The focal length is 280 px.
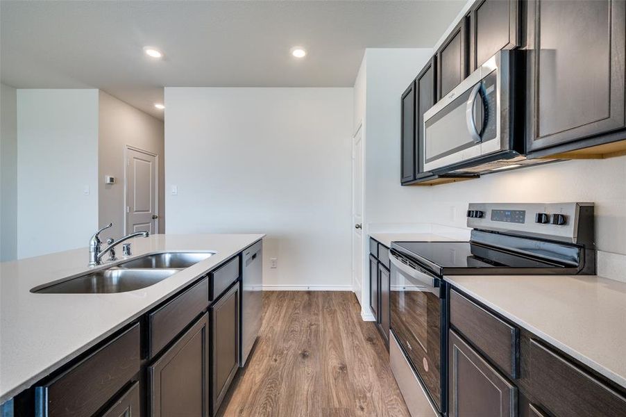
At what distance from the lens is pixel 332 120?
3.62 meters

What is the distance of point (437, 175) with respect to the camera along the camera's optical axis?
1.89 meters

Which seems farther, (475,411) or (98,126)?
(98,126)

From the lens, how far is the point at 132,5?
2.16m

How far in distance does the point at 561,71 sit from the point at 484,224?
987 millimetres

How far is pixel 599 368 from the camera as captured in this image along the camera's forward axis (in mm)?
519

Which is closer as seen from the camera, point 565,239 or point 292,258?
point 565,239

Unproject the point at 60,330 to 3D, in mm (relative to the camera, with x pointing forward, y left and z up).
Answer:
(631, 571, -275)

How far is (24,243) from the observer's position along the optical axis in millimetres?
3771

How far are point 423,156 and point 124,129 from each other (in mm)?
4387

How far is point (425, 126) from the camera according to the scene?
2010 millimetres

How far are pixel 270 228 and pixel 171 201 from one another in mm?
1349

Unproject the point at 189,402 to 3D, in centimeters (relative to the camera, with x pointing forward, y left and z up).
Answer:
(108, 48, -75)

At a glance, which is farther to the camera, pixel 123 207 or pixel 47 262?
pixel 123 207

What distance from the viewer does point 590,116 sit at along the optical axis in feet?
2.80

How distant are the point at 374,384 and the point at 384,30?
2.75 metres

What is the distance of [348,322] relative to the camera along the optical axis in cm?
268

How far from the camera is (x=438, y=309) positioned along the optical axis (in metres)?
1.18

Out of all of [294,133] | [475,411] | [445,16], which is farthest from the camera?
[294,133]

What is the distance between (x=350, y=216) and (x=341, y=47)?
1886 millimetres

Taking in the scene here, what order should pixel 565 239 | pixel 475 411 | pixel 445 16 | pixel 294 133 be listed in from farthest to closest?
1. pixel 294 133
2. pixel 445 16
3. pixel 565 239
4. pixel 475 411

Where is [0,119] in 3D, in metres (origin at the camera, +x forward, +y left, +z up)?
(3.56, 3.97, 1.12)

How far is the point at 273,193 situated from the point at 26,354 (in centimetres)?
316
